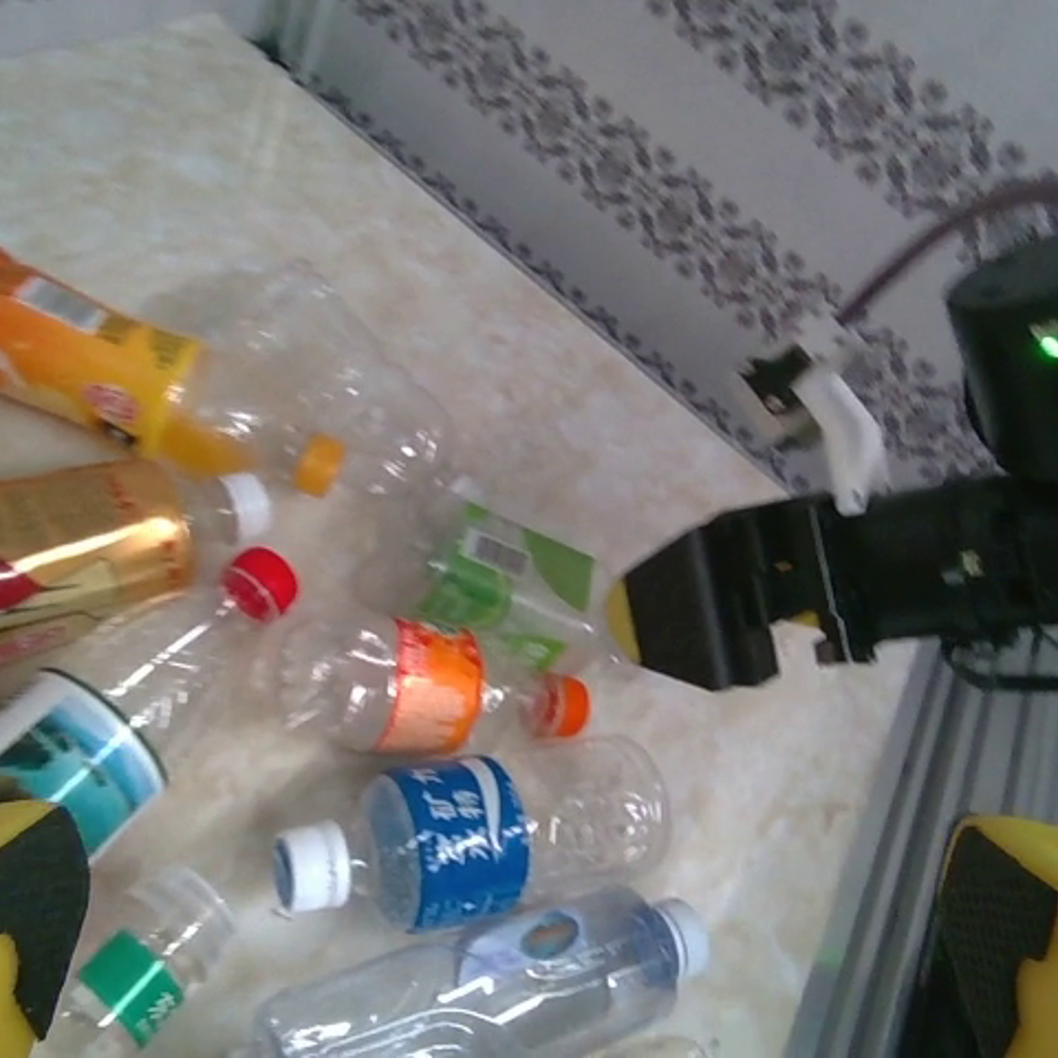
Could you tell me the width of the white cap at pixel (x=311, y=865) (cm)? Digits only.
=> 2.8
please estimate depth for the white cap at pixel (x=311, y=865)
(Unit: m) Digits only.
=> 0.310
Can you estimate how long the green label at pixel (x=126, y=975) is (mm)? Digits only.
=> 31
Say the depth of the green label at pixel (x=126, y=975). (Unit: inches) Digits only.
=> 10.6
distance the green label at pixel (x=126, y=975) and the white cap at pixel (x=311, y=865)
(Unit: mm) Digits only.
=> 67
